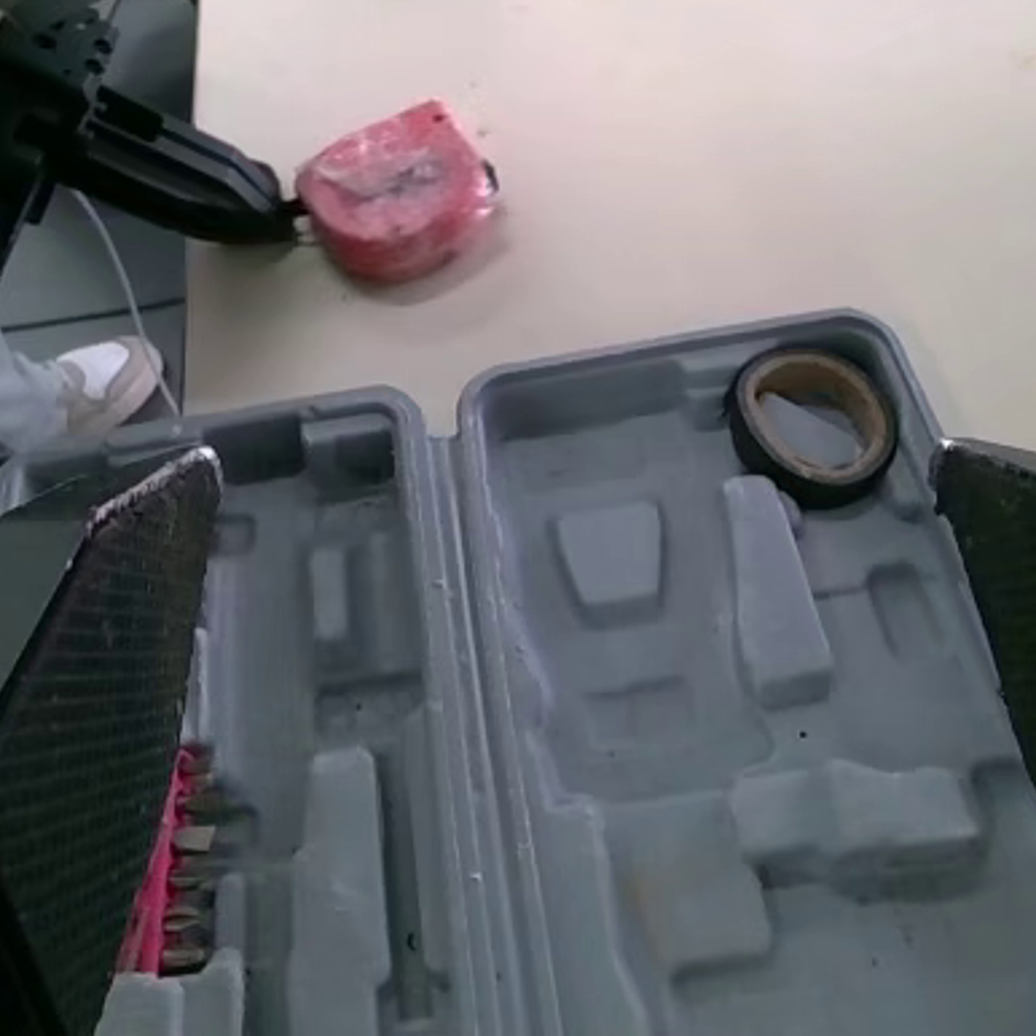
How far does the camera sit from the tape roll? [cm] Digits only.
28.6

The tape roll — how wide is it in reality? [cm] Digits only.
4.4

